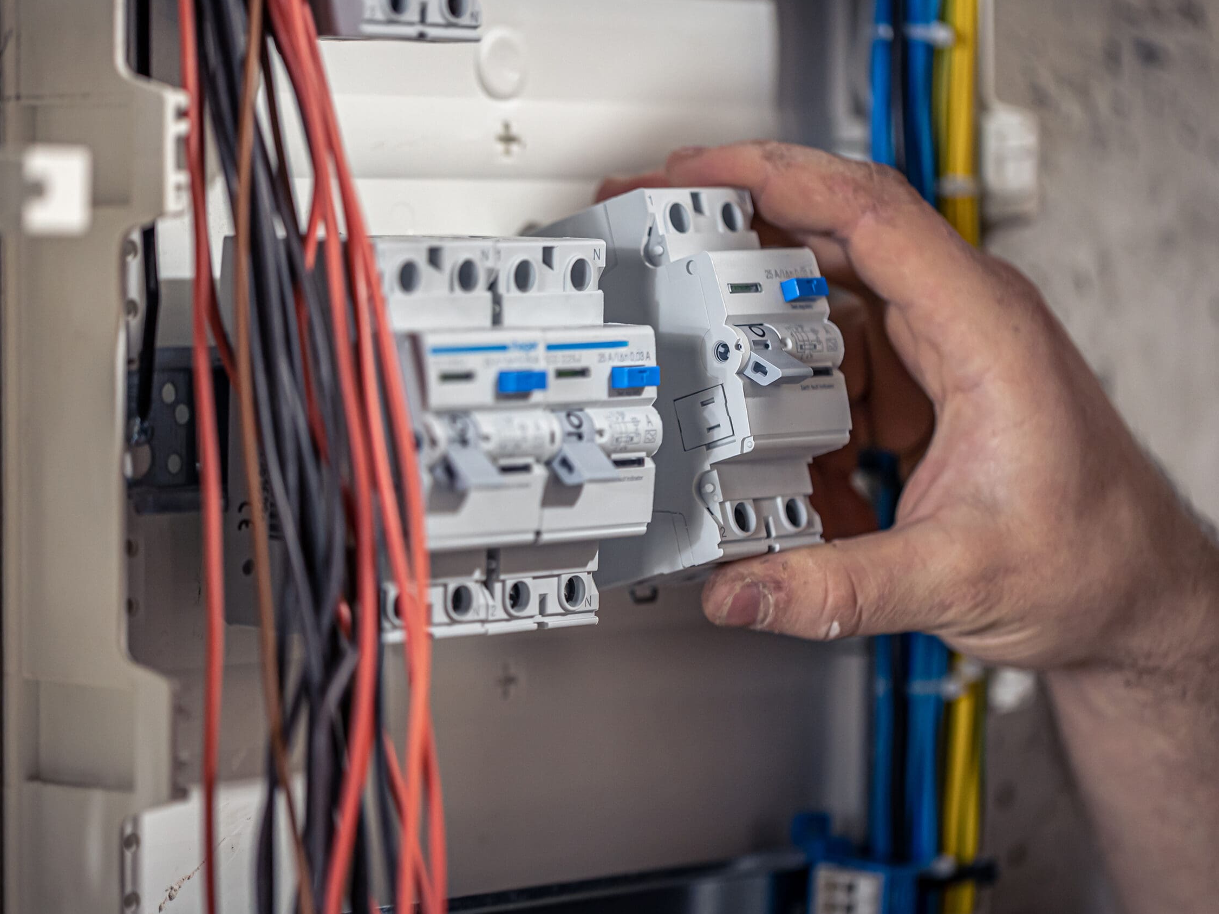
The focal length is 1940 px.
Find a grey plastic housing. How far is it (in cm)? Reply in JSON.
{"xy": [720, 376], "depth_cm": 42.0}
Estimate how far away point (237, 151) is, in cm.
37.6
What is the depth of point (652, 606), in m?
0.514
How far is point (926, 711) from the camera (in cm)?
52.9
